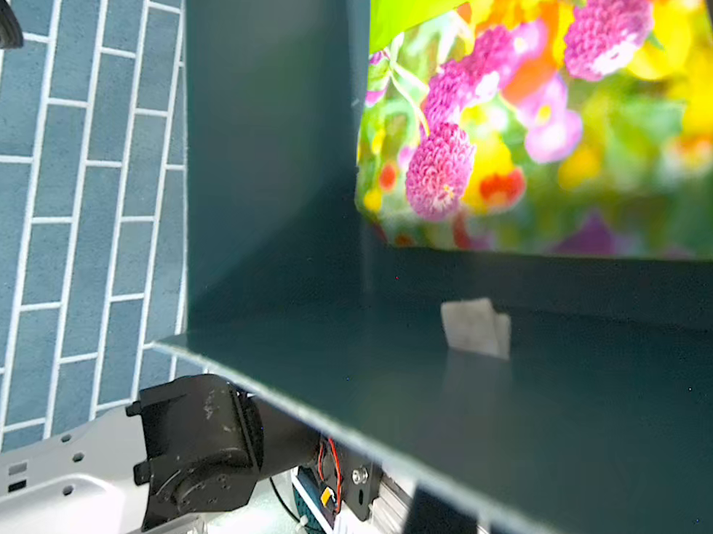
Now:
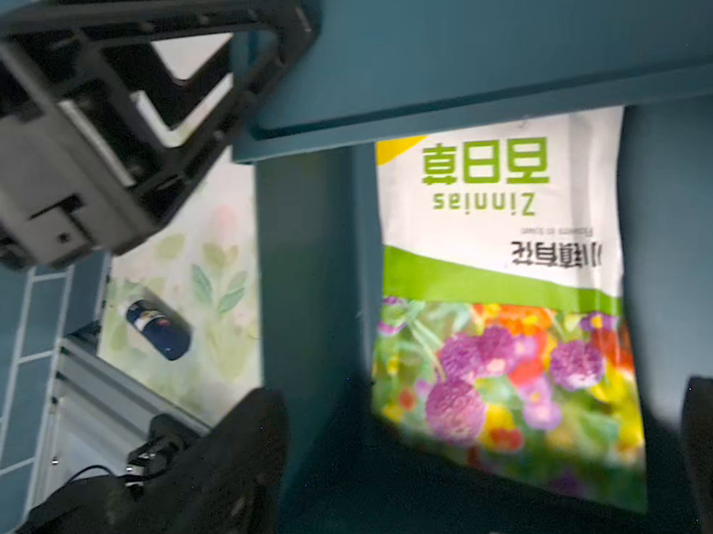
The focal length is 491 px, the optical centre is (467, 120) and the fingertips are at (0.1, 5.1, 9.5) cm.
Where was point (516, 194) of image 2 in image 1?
out of view
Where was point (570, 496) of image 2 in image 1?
[602, 258]
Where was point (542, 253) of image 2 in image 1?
out of view
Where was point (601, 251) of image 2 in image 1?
out of view
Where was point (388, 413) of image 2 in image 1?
[368, 203]
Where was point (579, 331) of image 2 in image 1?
out of view
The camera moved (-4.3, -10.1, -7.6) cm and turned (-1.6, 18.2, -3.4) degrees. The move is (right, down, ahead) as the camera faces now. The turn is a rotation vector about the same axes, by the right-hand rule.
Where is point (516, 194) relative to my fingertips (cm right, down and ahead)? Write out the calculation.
In image 1: out of view, so can't triangulate
Depth by eye ≈ 18.9 cm
Right of the camera = (x − centre x) × depth / focal length = (516 − 467) × 18.9 / 491 = 1.9 cm
Down from the camera = (y − centre y) × depth / focal length = (194 − 120) × 18.9 / 491 = 2.8 cm
From the fingertips = (right, down, depth) − fingertips = (1.9, 2.8, 18.9) − (0.1, 5.1, 9.5) = (1.8, -2.3, 9.4) cm
Between the fingers? no
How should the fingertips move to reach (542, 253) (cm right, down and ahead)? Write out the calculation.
In image 1: out of view, so can't triangulate
Depth by eye ≈ 18.4 cm
Right of the camera ≈ 2.8 cm
Down from the camera ≈ 4.6 cm
From the fingertips = (right, down, depth) − fingertips = (2.8, 4.6, 18.4) − (0.1, 5.1, 9.5) = (2.7, -0.5, 8.9) cm
Between the fingers? no
